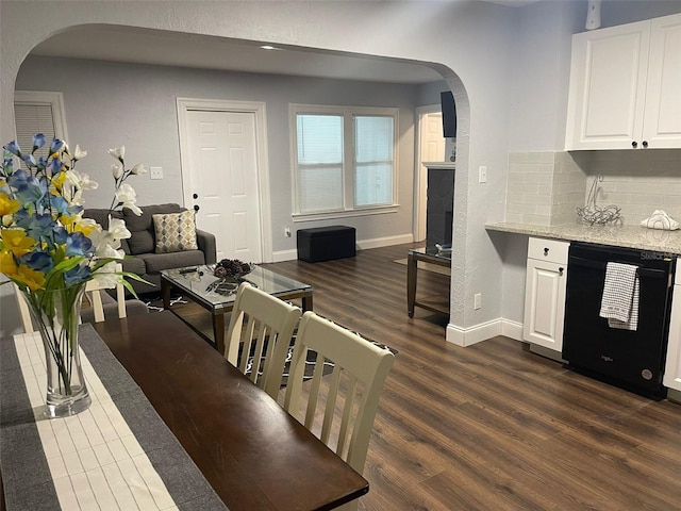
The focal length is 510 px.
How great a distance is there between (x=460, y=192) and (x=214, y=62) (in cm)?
330

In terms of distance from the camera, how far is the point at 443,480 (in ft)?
7.36

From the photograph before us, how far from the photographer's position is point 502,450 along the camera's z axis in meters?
2.48

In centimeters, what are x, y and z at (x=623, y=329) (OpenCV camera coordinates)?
(165, 43, 300)

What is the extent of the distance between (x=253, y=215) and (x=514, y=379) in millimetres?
4299

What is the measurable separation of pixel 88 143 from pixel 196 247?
1614mm

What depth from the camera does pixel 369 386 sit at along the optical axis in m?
1.25

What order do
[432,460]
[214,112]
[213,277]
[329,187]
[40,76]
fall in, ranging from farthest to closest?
[329,187]
[214,112]
[40,76]
[213,277]
[432,460]

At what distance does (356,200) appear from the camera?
7.66 m

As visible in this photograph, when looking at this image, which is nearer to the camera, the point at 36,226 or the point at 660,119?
the point at 36,226

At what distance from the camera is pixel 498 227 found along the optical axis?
366 cm

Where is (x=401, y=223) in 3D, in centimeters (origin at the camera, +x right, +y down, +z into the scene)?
(98, -52, 818)

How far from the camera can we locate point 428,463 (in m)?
2.37

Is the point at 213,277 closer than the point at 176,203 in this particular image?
Yes

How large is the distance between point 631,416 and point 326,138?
17.7ft

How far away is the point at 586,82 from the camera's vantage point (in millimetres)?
3359

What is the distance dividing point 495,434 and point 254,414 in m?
1.71

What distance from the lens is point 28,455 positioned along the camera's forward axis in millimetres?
1137

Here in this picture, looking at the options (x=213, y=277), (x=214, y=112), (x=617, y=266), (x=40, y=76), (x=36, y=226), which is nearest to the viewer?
(x=36, y=226)

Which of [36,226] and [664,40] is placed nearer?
[36,226]

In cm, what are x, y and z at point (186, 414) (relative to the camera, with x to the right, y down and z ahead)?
(-40, 41, 133)

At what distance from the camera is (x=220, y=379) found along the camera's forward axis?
1.54 meters

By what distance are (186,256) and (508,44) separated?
3.49 m
